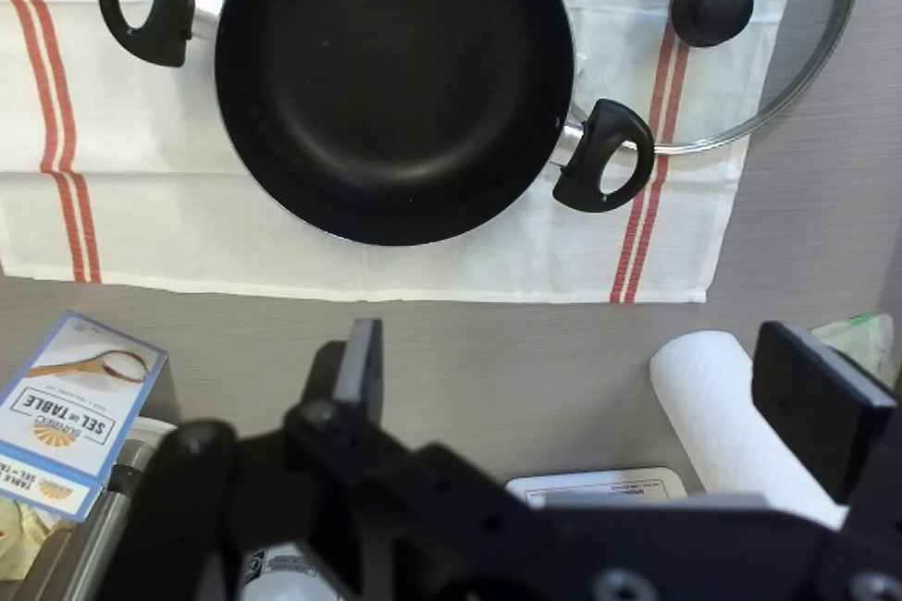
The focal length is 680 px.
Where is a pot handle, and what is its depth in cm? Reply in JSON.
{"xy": [615, 126], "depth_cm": 47.7}
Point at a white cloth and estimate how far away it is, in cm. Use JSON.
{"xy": [126, 202], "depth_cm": 59.1}
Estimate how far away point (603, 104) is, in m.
0.48
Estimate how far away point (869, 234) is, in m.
0.65
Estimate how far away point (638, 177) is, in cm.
49.2
